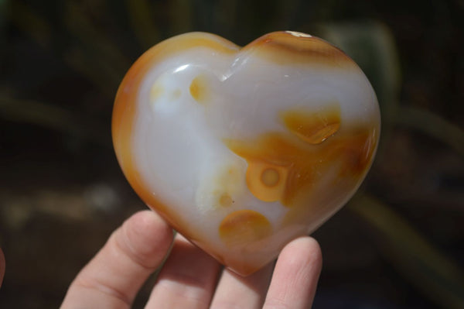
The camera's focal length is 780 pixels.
### Please work out how wide the heart-shaped stone is.
(1) 3.2 inches (2) 5.5 inches
1

### Camera distance of the heart-shaped stone?
(1) 20.7 inches (2) 9.4 inches (3) 4.3 inches (4) 2.0 inches
2

